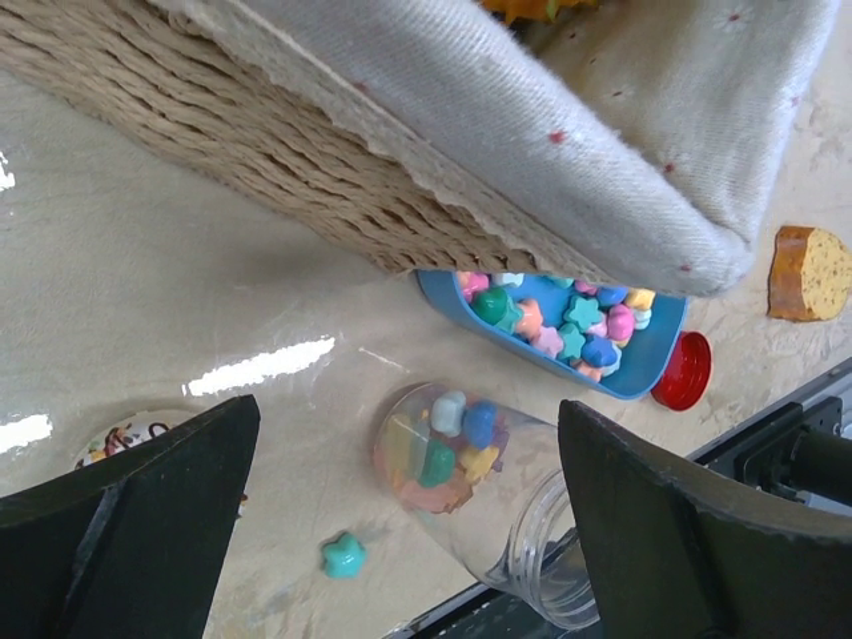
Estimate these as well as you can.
Q: If the image is split into two equal columns numbered 0 and 1 from the left, which holds the red lid, column 0 or column 1?
A: column 1
Q: To set a cup down as far from the red lid as possible, which side of the image should it go on, left or right?
A: left
Q: Suppose the lens faces south horizontally: is the blue oblong plastic tray at (x=646, y=356) more to the east or west of the image centre?
A: west
